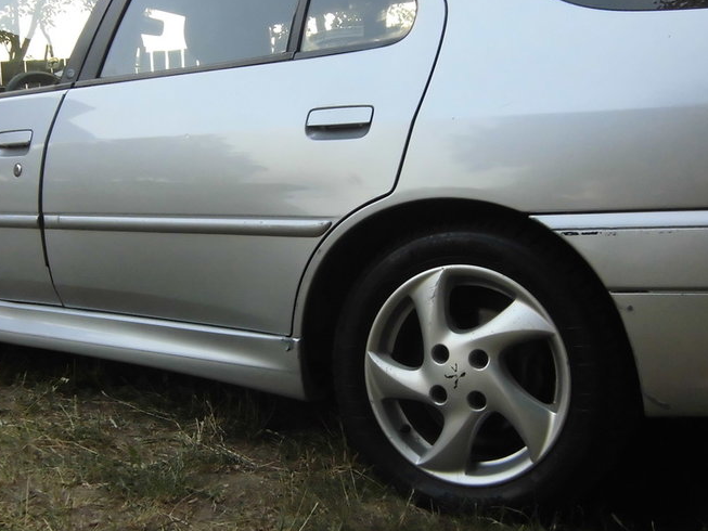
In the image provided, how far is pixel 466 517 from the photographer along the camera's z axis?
7.23 ft

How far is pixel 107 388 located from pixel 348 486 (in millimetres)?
1196

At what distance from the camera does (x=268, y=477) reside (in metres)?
2.55

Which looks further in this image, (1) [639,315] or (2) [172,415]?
(2) [172,415]

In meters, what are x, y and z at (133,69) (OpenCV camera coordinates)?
(-0.67, -0.60, 2.89)

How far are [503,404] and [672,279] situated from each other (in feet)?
1.51

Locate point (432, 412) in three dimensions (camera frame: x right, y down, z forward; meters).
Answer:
(0.19, 0.36, 2.37)

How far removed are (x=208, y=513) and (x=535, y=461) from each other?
2.58 ft

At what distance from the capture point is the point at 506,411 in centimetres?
213

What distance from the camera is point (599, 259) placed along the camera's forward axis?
77.8 inches

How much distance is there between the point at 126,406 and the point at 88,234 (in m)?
0.65

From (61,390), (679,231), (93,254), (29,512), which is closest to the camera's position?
(679,231)

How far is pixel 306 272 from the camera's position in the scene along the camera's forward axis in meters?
2.39

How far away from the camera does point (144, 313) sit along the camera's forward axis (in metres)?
2.78

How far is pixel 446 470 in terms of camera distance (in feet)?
7.42

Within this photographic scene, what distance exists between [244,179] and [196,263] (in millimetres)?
299

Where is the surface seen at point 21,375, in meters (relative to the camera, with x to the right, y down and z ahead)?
(-1.23, 0.41, 3.50)

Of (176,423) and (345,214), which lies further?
(176,423)

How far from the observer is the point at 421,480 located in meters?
2.29

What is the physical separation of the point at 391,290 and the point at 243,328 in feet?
1.60

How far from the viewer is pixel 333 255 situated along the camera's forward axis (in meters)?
2.35

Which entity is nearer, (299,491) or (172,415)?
(299,491)

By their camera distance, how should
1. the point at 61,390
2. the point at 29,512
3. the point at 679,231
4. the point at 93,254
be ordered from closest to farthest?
the point at 679,231
the point at 29,512
the point at 93,254
the point at 61,390
